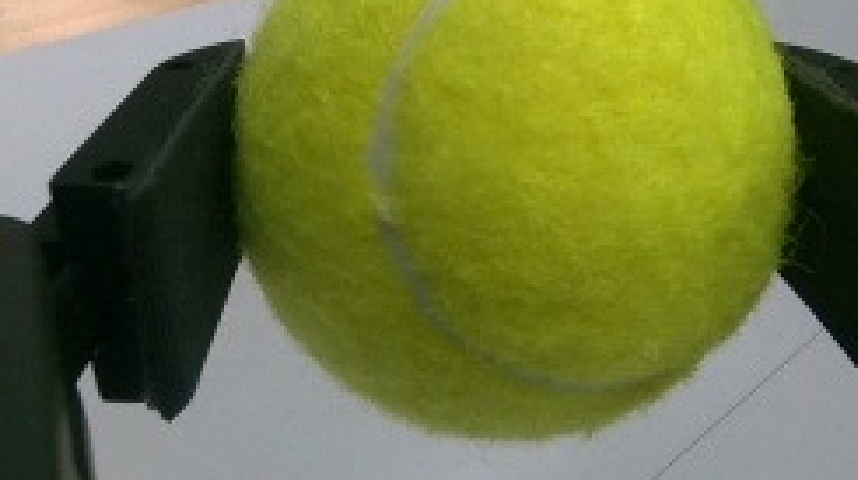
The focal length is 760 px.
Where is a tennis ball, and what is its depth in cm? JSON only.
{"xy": [516, 169], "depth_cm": 7.9}
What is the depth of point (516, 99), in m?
0.079
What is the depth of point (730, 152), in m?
0.085
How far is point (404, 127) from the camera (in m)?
0.082
